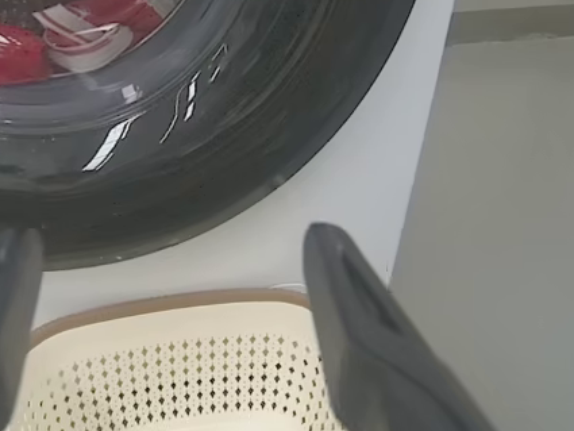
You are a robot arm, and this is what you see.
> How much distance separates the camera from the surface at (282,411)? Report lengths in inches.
25.1 inches
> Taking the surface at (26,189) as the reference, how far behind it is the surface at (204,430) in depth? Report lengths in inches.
7.8 inches
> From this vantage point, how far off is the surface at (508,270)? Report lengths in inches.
33.7 inches
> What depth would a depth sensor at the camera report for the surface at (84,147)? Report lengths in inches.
17.1 inches
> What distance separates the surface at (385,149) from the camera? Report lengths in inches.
21.5 inches
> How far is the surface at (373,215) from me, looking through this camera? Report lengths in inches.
23.1 inches
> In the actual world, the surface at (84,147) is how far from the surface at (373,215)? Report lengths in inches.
10.3 inches
